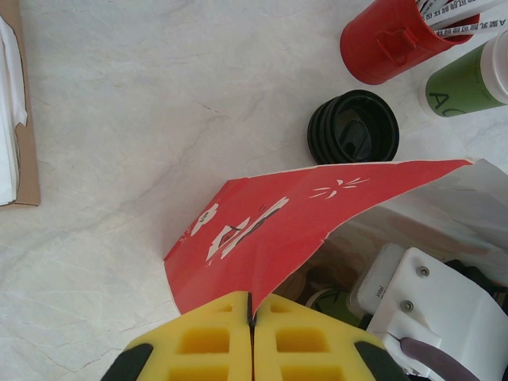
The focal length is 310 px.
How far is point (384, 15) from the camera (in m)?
0.327
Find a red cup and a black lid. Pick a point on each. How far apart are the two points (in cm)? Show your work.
Red cup: at (389, 39), depth ≈ 33.2 cm
Black lid: at (353, 128), depth ≈ 34.5 cm
Offset in the image plane ≈ 10.0 cm
Depth offset = 34.5 − 33.2 = 1.3 cm
Straight-line distance = √(offset in the image plane² + depth offset²) = √(10.0² + 1.3²) = 10.1 cm
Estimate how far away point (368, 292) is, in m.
0.152
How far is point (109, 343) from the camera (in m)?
0.291
